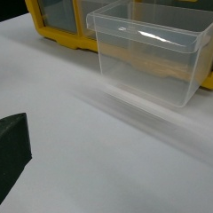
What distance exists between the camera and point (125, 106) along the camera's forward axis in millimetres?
243

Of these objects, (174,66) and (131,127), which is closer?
(174,66)

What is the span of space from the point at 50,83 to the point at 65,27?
153 millimetres

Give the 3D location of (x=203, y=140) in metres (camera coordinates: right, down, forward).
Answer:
(0.097, 0.034, 0.193)

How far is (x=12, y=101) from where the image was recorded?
10.54 inches

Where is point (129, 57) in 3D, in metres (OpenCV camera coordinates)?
(0.025, -0.053, 0.207)

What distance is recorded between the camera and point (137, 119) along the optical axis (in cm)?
22.3

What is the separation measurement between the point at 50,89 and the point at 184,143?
19.3 centimetres

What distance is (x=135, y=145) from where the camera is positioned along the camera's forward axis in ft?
0.642

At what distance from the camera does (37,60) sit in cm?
36.0

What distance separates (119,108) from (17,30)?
1.355 ft

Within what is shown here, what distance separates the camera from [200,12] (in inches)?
7.84

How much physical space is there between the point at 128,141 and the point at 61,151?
69 mm

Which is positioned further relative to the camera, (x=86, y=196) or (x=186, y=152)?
(x=186, y=152)

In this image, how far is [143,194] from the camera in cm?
15.7

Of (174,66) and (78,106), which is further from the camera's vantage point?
(78,106)

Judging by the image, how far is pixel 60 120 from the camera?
0.232 meters
